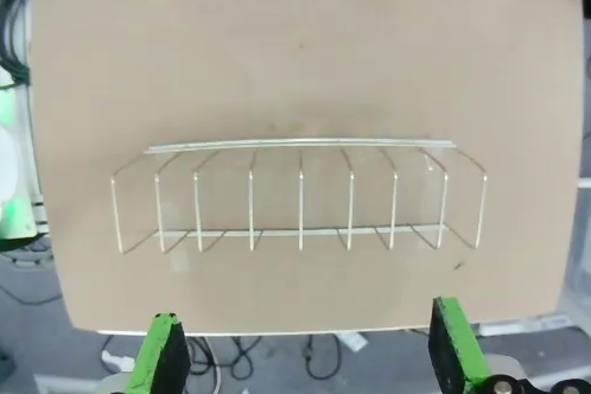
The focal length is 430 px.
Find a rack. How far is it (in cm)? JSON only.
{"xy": [382, 157], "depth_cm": 41.3}
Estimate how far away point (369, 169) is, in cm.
41.6
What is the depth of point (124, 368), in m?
1.49
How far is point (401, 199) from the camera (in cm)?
42.6
